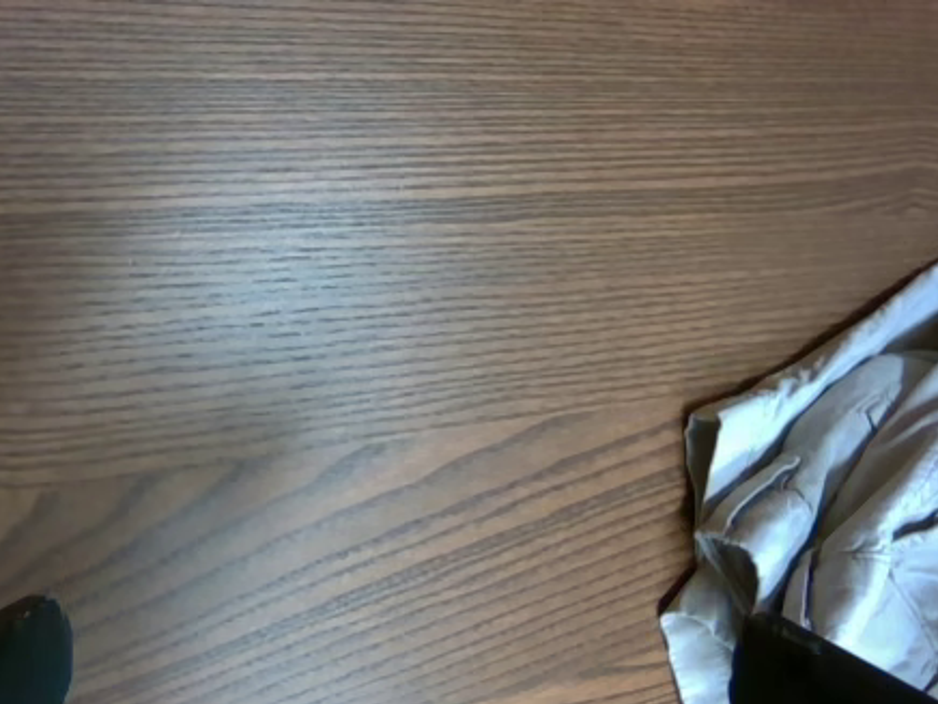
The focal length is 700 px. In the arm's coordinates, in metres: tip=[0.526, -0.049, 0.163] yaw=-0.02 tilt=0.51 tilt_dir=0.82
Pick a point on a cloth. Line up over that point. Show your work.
Cloth: pixel (893, 466)
Spot straight below the gripper: (238, 445)
Gap right in the image ≈ 0.320 m
Gap up in the image ≈ -0.023 m
Image right, in the arm's axes = (cos(yaw), sin(yaw)) = (cos(-0.02), sin(-0.02)) = (1.000, -0.020)
Image up, in the arm's axes = (-sin(yaw), cos(yaw)) = (0.020, 1.000)
Move = gap right × image right + gap up × image up = 0.320 × (1.000, -0.020) + (-0.023) × (0.020, 1.000) = (0.320, -0.029) m
New position = tip + move = (0.526, -0.049) + (0.320, -0.029) = (0.846, -0.078) m
Distance to move = √(0.320² + (-0.029)²) = 0.321 m
Lined up before the move (within 0.02 m)? 0.321 ≥ 0.02, so no
